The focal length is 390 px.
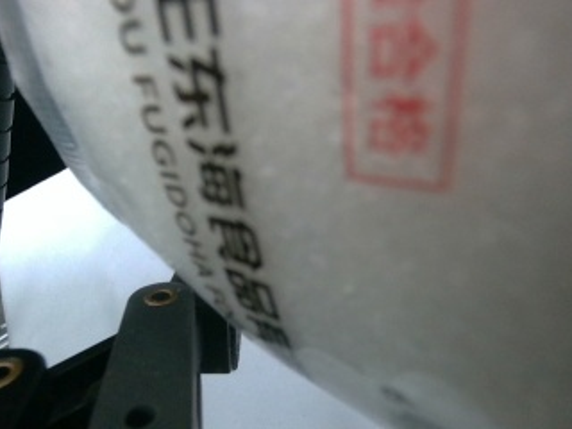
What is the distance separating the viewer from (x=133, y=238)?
0.796ft

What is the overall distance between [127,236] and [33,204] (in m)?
0.103

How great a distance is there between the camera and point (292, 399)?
15.9 cm

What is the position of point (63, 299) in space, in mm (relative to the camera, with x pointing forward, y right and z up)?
(223, -130, -50)

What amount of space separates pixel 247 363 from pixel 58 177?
0.758ft

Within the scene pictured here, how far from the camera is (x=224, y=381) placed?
0.558ft

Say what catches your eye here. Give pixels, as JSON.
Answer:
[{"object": "bulging pouch", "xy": [437, 179]}]

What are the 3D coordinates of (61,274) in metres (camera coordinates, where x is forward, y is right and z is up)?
(0.236, -0.139, -0.037)

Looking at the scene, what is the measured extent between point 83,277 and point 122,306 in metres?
0.040

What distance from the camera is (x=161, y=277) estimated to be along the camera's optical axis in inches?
8.50

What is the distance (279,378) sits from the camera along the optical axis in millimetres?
166

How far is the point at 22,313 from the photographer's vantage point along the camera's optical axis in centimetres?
22.3

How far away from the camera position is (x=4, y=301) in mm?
234

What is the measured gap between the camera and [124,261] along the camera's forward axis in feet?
0.760
